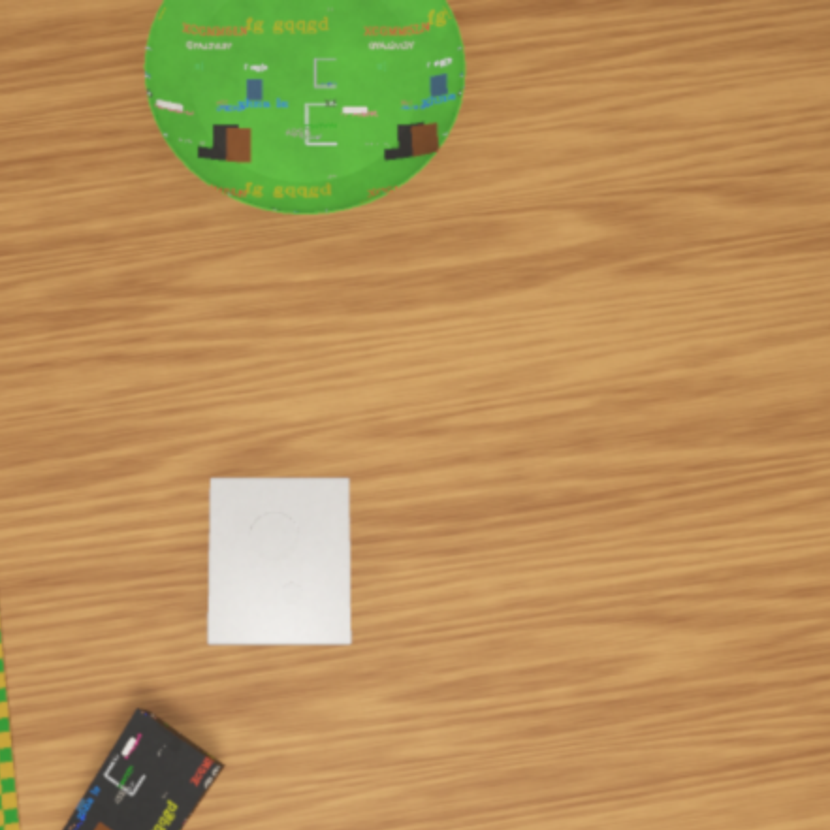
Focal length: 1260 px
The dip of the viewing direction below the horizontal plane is 74°.
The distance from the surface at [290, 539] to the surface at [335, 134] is 31cm.
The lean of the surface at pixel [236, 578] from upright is 90°.
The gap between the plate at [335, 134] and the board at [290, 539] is 19cm.
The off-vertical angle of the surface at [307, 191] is 69°.
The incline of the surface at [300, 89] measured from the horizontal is 0°.
